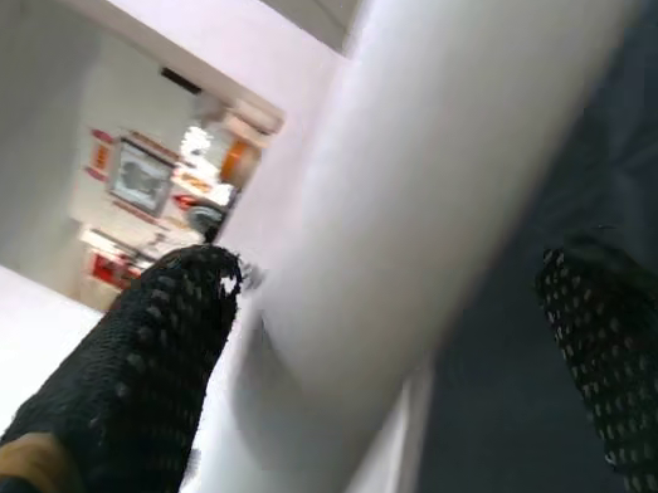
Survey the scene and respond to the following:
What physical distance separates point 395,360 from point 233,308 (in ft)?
0.096

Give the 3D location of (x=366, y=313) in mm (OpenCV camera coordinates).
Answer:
(6, 10, 80)

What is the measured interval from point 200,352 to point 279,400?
0.052 feet

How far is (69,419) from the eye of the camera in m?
0.058

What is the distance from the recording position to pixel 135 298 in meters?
0.074

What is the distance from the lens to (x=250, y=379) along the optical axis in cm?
8.8

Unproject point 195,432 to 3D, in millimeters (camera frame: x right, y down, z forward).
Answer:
(-20, 27, 77)

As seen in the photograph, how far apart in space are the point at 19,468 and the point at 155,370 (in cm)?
1.7

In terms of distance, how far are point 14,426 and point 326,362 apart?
4.3cm

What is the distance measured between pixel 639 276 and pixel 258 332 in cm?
6.1

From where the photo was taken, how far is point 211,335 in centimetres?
8.5

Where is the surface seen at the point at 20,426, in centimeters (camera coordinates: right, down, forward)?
(-3.3, 2.0, 5.7)

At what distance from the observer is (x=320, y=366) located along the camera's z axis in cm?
8.4

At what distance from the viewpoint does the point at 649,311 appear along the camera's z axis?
0.069 m

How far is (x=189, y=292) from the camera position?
0.081 meters

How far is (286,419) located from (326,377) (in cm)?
1.1

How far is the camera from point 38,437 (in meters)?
0.056

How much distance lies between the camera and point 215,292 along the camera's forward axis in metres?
0.087
